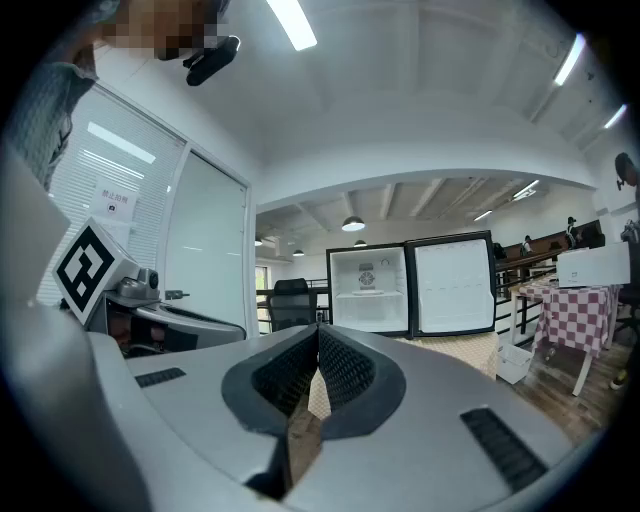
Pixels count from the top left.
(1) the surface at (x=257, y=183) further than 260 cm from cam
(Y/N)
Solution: N.
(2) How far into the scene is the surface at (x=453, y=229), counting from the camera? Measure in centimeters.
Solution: 401.1
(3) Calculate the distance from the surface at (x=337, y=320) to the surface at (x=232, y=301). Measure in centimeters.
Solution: 126.5
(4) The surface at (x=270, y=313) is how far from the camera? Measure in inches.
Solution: 54.2
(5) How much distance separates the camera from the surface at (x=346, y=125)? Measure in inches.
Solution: 69.7
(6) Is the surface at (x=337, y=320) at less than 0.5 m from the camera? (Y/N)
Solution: N.
